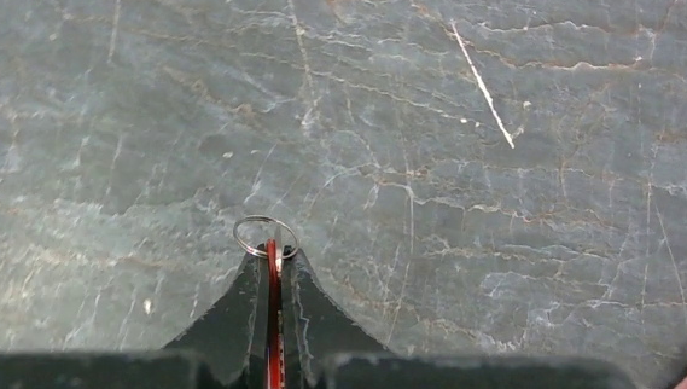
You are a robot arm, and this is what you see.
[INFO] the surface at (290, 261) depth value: 5.2in
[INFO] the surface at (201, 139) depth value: 9.0in
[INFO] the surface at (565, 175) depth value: 10.6in
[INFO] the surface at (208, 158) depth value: 9.0in
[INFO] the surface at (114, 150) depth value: 8.7in
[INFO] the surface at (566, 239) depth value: 10.4in
